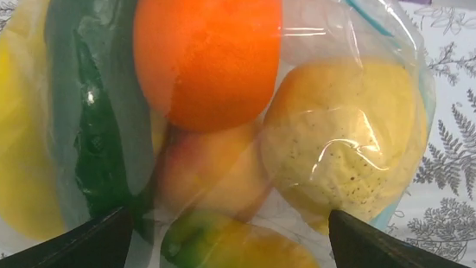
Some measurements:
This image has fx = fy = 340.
**Sideways adjustment for the yellow fruit @ (x=344, y=140), in millimeters?**
right 45

**How far must the jaws travel forward to reach the level of the dark green cucumber, in millimeters?**
11

**Is the dark green cucumber rightward of where the gripper currently is?**
No.

**How far is the fingertip position from the orange fruit @ (x=207, y=22), in millimeters?**
79

